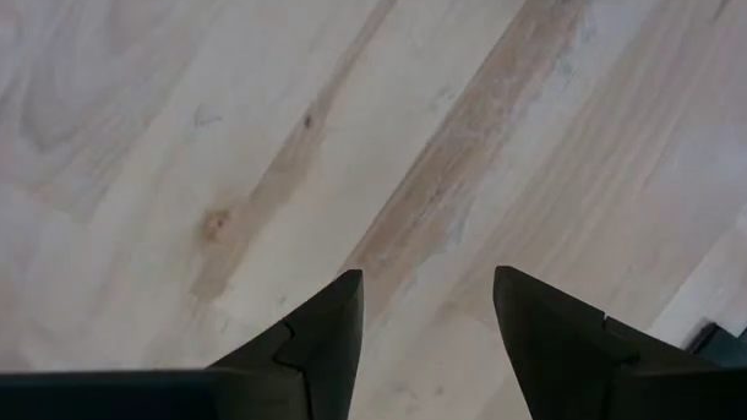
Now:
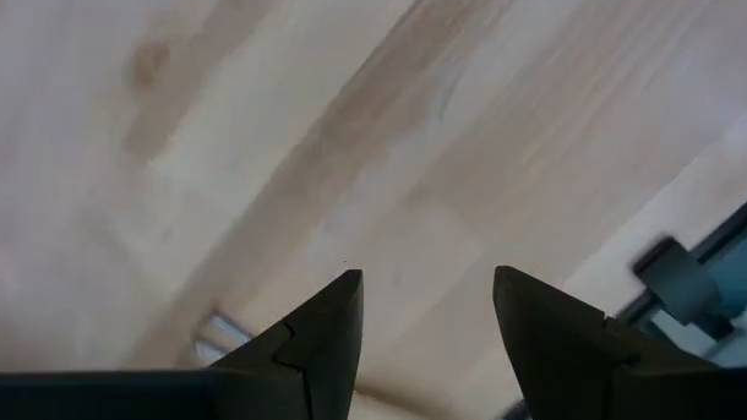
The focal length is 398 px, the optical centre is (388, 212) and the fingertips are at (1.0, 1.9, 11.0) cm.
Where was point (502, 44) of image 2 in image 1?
[505, 171]
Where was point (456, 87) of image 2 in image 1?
[468, 213]
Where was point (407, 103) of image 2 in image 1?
[427, 231]
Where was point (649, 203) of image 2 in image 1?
[682, 287]
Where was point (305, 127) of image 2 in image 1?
[342, 261]
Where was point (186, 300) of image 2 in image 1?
out of view
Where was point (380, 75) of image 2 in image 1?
[401, 210]
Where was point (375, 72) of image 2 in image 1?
[397, 208]
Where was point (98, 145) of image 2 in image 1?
[171, 293]
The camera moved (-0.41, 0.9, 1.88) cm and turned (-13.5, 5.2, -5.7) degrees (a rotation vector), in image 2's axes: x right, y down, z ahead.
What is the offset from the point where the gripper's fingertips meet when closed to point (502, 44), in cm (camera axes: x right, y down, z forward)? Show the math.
In image 1: (505, 171)
Lens distortion: small
Without the rotation = (505, 171) rotated by (13.5, -5.2, 5.7) degrees = (480, 85)
Disparity in y = 85 - 44 = 41 px
Pixels from centre = 85 - 212 = -127 px
Depth = (focal length * move down - pixels from centre * move ahead) / disparity = (398 * 0.9 - (-127) * 1.88) / 41 = (358.2 - (-238.76)) / 41 = 596.96 / 41 = 14.6 cm
Right of the camera = (x - centre x) * depth / focal length = (502 - 388) * 14.6 / 398 = 4.2 cm
Down from the camera = (y - centre y) * depth / focal length = (44 - 212) * 14.6 / 398 = -6.2 cm
From the fingertips = (right, down, depth) - fingertips = (4.2, -6.2, 14.6) - (1.0, 1.9, 11.0) = (3.2, -8.1, 3.6) cm
Would the fingertips close on that exact spot? no
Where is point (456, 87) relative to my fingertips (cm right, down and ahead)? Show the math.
In image 1: (468, 213)
Lens distortion: small
Without the rotation = (468, 213) rotated by (13.5, -5.2, 5.7) degrees = (437, 125)
Disparity in y = 125 - 87 = 38 px
Pixels from centre = 125 - 212 = -87 px
Depth = (focal length * move down - pixels from centre * move ahead) / disparity = (398 * 0.9 - (-87) * 1.88) / 38 = (358.2 - (-163.56)) / 38 = 521.76 / 38 = 13.7 cm
Right of the camera = (x - centre x) * depth / focal length = (456 - 388) * 13.7 / 398 = 2.3 cm
Down from the camera = (y - centre y) * depth / focal length = (87 - 212) * 13.7 / 398 = -4.3 cm
From the fingertips = (right, down, depth) - fingertips = (2.3, -4.3, 13.7) - (1.0, 1.9, 11.0) = (1.3, -6.2, 2.7) cm
Would the fingertips close on that exact spot? no
